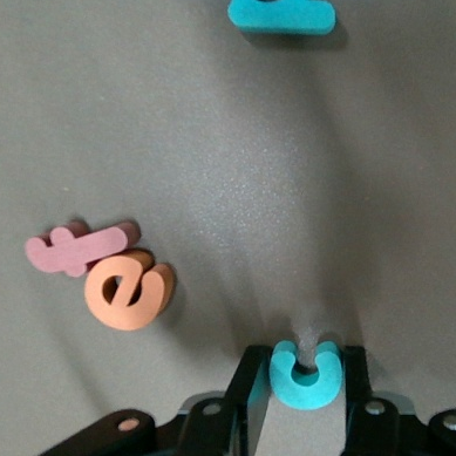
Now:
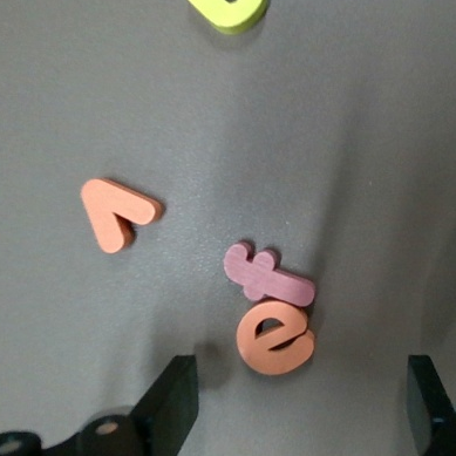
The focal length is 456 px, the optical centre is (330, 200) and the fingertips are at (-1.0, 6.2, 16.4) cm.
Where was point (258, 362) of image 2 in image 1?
[128, 322]
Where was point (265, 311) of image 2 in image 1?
[97, 276]
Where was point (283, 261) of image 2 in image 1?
[88, 224]
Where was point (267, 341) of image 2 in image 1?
[120, 300]
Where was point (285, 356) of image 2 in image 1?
[146, 301]
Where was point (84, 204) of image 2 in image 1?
out of view
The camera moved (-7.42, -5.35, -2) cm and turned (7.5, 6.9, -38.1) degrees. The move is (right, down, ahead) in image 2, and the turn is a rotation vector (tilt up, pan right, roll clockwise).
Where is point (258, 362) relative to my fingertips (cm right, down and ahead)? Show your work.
Match in image 1: (128, 322)
Lens distortion: small
Corrected for the turn = (128, 322) rotated by (-7.5, -6.9, 38.1) degrees = (-1, 208)
Shift in x = -1 - 258 = -259 px
Pixels from centre = -1 - 330 = -331 px
Depth = (focal length * move right - pixels from centre * move ahead) / shift = (456 * (-7.42) - (-331) * (-2)) / (-259) = (-3383.52 - 662) / (-259) = -4045.52 / (-259) = 15.6 cm
Right of the camera = (x - centre x) * depth / focal length = (258 - 330) * 15.6 / 456 = -2.5 cm
Down from the camera = (y - centre y) * depth / focal length = (362 - 200) * 15.6 / 456 = 5.5 cm
Offset = (right, down, depth) - fingertips = (-2.5, 5.5, 15.6) - (-1.0, 6.2, 16.4) = (-1.5, -0.7, -0.8) cm
Between the fingers? yes
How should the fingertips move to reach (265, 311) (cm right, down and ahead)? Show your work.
Match in image 1: (97, 276)
Lens distortion: small
Corrected for the turn = (97, 276) rotated by (-7.5, -6.9, 38.1) degrees = (7, 148)
Shift in x = 7 - 265 = -258 px
Pixels from centre = 7 - 330 = -323 px
Depth = (focal length * move right - pixels from centre * move ahead) / shift = (456 * (-7.42) - (-323) * (-2)) / (-258) = (-3383.52 - 646) / (-258) = -4029.52 / (-258) = 15.6 cm
Right of the camera = (x - centre x) * depth / focal length = (265 - 330) * 15.6 / 456 = -2.2 cm
Down from the camera = (y - centre y) * depth / focal length = (311 - 200) * 15.6 / 456 = 3.8 cm
Offset = (right, down, depth) - fingertips = (-2.2, 3.8, 15.6) - (-1.0, 6.2, 16.4) = (-1.2, -2.4, -0.8) cm
Between the fingers? no
